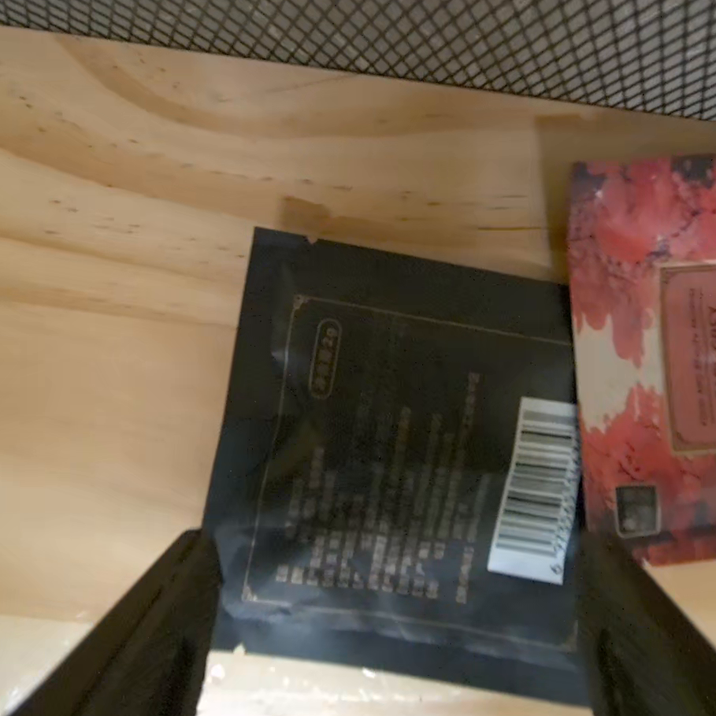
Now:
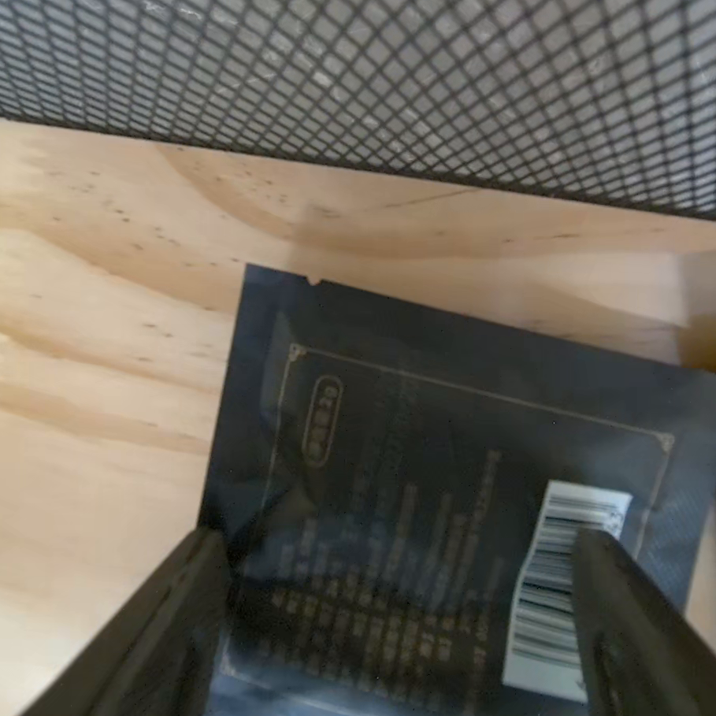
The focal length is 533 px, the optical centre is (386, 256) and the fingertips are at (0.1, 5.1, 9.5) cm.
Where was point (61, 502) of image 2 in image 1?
out of view
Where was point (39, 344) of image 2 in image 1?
out of view
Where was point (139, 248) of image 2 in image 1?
[43, 131]
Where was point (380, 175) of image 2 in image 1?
[267, 62]
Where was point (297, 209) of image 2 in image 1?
[190, 95]
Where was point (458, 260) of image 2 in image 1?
[339, 138]
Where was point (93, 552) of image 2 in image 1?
[34, 405]
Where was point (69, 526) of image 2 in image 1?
[0, 380]
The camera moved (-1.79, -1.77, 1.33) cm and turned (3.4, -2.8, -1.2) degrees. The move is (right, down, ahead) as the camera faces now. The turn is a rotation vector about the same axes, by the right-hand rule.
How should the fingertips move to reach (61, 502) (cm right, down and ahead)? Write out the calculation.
Same point in image 1: out of view, so can't triangulate
Depth: about 9.8 cm
Right of the camera: about -6.0 cm
Down from the camera: about 4.2 cm
From the fingertips = (right, down, depth) - fingertips = (-6.0, 4.2, 9.8) - (0.1, 5.1, 9.5) = (-6.1, -0.9, 0.3) cm
If I closed now, would that point be between the fingertips? no
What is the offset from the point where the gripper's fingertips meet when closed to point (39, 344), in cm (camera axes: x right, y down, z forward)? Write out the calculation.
Same point in image 1: out of view, so can't triangulate
Depth: about 10.1 cm
Right of the camera = (x - centre x) * depth / focal length = (39 - 386) * 10.1 / 533 = -6.6 cm
Down from the camera = (y - centre y) * depth / focal length = (344 - 256) * 10.1 / 533 = 1.7 cm
From the fingertips = (right, down, depth) - fingertips = (-6.6, 1.7, 10.1) - (0.1, 5.1, 9.5) = (-6.7, -3.4, 0.6) cm
If I closed now, would that point be between the fingertips? no
